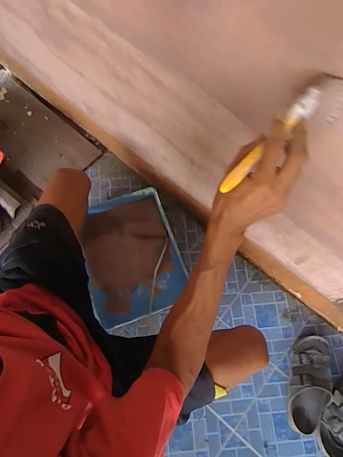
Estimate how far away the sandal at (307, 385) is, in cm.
76.5
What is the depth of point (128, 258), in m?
0.832
